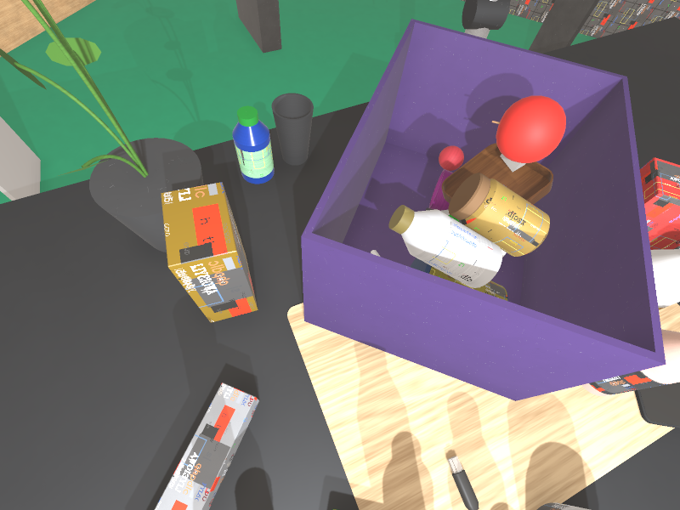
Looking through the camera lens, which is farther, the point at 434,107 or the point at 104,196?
the point at 434,107

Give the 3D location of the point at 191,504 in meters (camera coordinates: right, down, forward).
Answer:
(-0.148, 0.248, 0.341)

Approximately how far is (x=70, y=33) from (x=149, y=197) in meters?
2.254

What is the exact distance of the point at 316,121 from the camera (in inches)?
27.28

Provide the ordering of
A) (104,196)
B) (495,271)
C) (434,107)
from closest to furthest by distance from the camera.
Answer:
1. (495,271)
2. (104,196)
3. (434,107)

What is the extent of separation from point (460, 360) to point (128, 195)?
0.447 m

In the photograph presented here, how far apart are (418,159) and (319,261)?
0.422m

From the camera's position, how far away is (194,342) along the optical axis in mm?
458

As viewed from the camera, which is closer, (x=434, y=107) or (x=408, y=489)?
(x=408, y=489)

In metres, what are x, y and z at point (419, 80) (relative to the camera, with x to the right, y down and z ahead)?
(0.128, -0.280, 0.550)

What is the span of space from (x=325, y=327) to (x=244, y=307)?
0.113 metres

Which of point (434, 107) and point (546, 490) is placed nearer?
point (546, 490)

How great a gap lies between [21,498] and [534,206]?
0.652 meters

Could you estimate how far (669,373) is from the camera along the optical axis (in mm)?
363

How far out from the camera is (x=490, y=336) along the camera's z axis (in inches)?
12.71

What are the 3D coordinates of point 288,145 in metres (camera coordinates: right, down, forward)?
(-0.088, -0.186, 0.585)

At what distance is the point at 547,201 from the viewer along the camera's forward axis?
21.57 inches

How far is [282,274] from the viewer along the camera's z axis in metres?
0.518

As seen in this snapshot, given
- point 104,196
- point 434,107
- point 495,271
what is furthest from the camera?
point 434,107

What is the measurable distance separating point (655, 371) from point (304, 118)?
549mm

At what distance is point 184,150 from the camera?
0.466m

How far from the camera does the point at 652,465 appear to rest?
0.428 metres

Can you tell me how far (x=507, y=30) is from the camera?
2.291 metres
